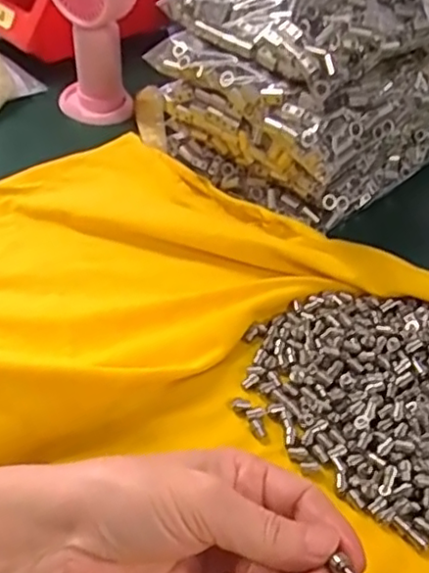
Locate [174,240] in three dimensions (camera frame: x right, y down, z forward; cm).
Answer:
(-2.6, -3.0, 42.6)

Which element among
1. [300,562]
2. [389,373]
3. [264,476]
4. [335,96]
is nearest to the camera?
[300,562]

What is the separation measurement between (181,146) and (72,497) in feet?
1.07

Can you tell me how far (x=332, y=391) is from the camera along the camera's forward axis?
13.59 inches

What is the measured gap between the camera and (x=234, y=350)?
0.37 m

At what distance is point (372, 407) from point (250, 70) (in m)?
0.22

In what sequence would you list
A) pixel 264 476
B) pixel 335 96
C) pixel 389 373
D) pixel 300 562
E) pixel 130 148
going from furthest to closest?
pixel 130 148 > pixel 335 96 > pixel 389 373 > pixel 264 476 > pixel 300 562

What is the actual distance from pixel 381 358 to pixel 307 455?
0.08 m

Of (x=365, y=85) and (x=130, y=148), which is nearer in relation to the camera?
(x=365, y=85)

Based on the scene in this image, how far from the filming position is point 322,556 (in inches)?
8.29

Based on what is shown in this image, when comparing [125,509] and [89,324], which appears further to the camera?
[89,324]

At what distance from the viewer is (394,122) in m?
0.40

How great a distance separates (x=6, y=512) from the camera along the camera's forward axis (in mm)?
220

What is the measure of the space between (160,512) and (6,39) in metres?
0.50

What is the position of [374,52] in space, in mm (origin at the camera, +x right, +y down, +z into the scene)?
(98, -143, 392)

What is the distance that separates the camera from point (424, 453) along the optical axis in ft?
1.01

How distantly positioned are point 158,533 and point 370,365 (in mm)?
182

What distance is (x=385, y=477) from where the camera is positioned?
305mm

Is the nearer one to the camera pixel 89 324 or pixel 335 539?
pixel 335 539

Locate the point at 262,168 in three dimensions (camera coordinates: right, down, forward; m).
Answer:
(0.033, -0.082, 0.445)

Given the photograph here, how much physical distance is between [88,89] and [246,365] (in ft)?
1.01

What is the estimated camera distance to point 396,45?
0.40m

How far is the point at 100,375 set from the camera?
31.6 centimetres
